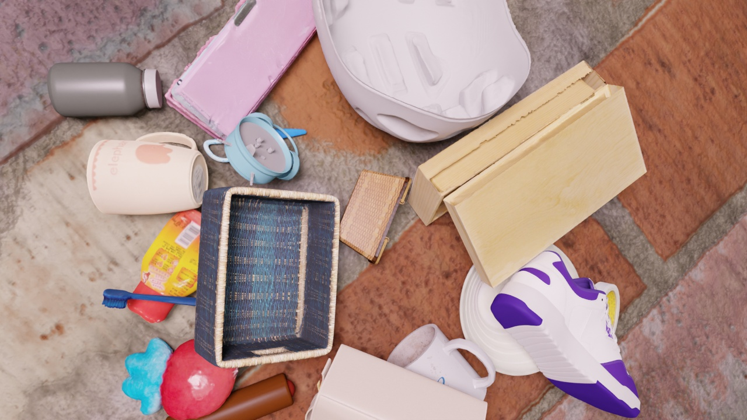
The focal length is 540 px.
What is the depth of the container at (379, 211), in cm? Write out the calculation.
Endpoints: (402, 176), (369, 261)
True size ≈ 11.3 cm
Size in the image = √((402 − 369)² + (261 − 176)²) = 91 px
Distance = focal length × true size / size in the image = 540 × 11.3 / 91 = 67.1 cm
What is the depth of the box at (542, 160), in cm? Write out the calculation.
Endpoints: (426, 225), (613, 85)
True size ≈ 28.0 cm
Size in the image = √((613 − 426)² + (225 − 85)²) = 234 px
Distance = focal length × true size / size in the image = 540 × 28.0 / 234 = 64.6 cm
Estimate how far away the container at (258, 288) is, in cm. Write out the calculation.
Endpoints: (262, 188), (262, 364)
True size ≈ 20.0 cm
Size in the image = 364 − 188 = 176 px
Distance = focal length × true size / size in the image = 540 × 20.0 / 176 = 61.4 cm
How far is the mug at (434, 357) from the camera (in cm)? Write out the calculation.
Endpoints: (401, 340), (495, 378)
True size ≈ 12.4 cm
Size in the image = √((495 − 401)² + (378 − 340)²) = 101 px
Distance = focal length × true size / size in the image = 540 × 12.4 / 101 = 66.3 cm
